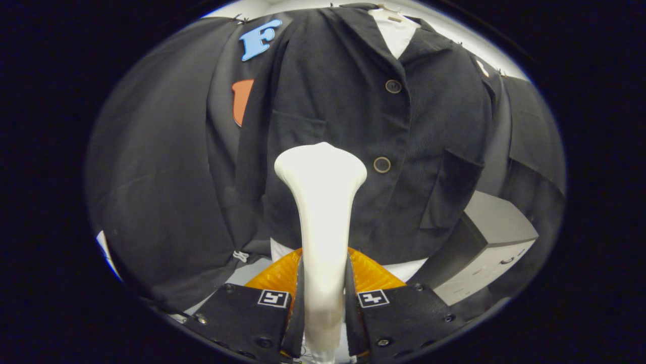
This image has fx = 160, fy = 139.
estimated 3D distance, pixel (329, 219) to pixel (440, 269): 33.8cm.
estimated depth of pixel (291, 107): 18.9cm.
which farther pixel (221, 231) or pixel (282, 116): Pixel (221, 231).
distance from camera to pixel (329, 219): 12.2cm.
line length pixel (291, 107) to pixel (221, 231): 110.1cm.
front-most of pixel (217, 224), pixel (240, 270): Pixel (217, 224).
